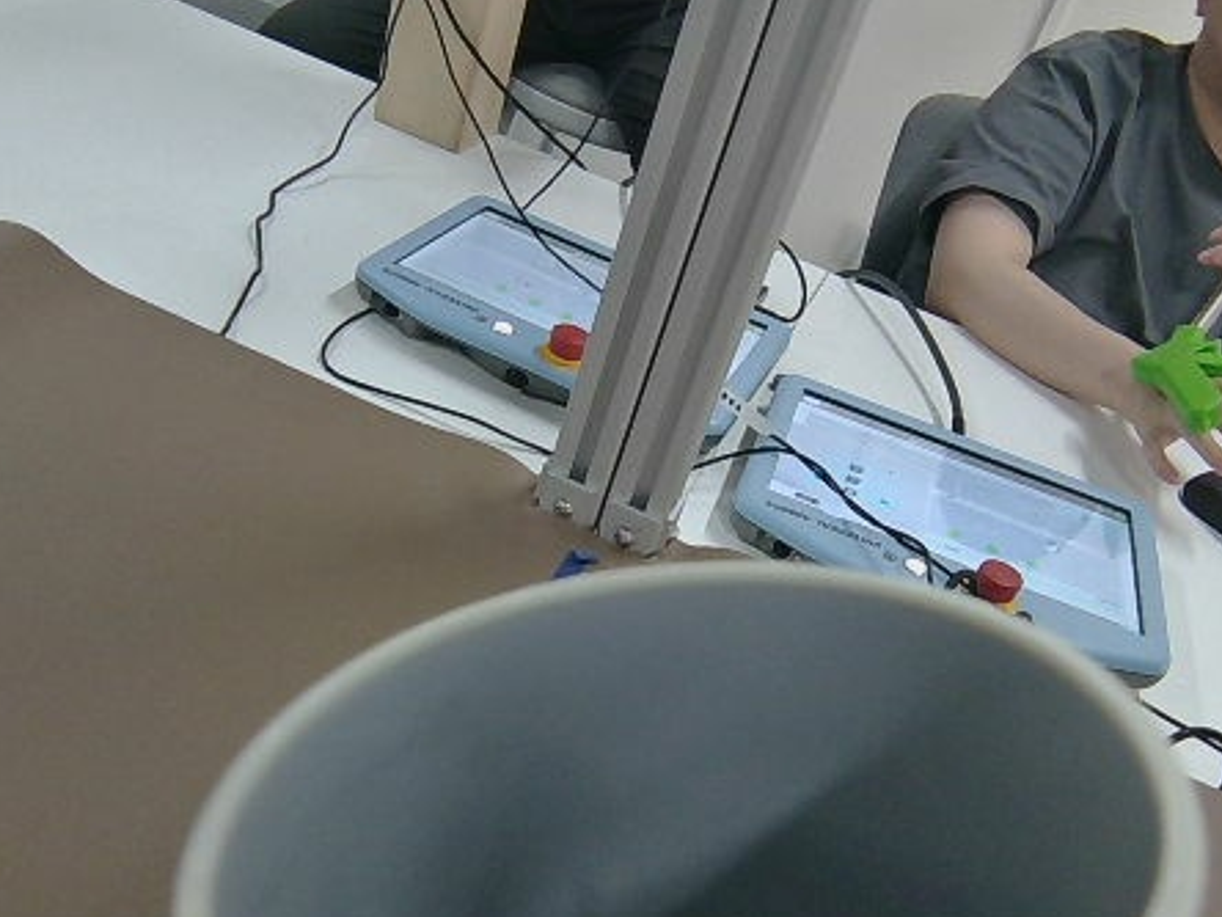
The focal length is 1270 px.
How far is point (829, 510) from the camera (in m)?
0.845
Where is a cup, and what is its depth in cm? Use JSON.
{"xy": [681, 890], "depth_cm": 15.5}
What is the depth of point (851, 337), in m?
1.152
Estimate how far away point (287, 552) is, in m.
0.553
